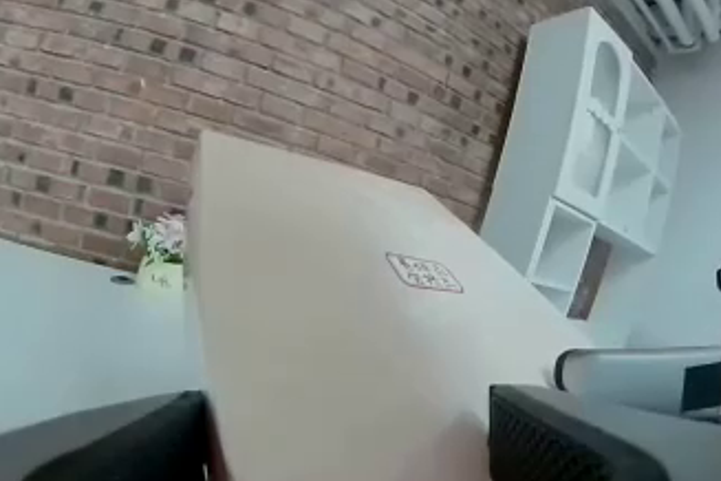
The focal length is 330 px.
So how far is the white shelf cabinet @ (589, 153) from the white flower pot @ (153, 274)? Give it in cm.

Approx. 129.3 centimeters.

